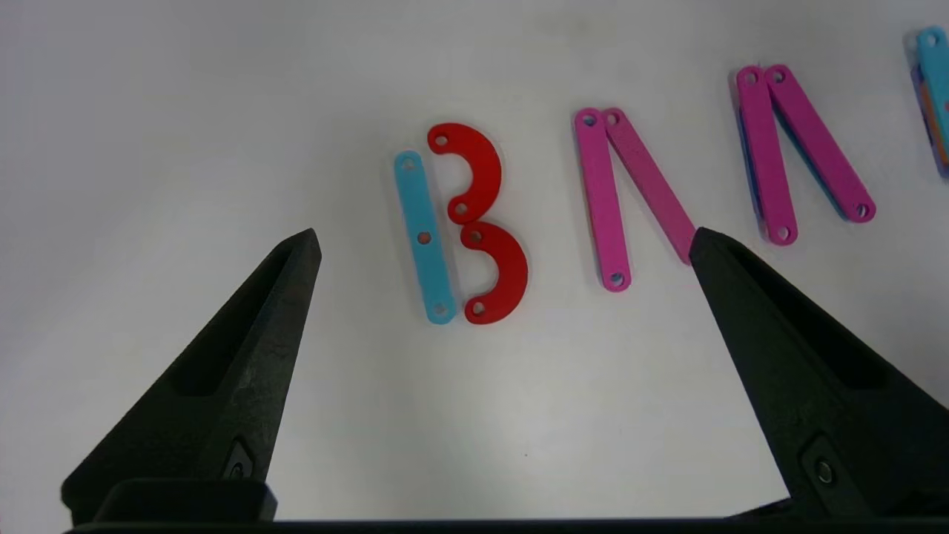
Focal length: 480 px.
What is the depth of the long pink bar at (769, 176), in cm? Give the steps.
Physical size ≈ 13.0 cm
Edge pixels: (747, 66), (784, 245)
Size in pixels = √((784 - 747)² + (245 - 66)²) = 183 px
Distance = focal length × physical size / size in pixels = 480 × 13.0 / 183 = 34.1 cm
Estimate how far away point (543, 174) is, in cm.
34.1
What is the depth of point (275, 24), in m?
0.34
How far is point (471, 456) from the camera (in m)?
0.33
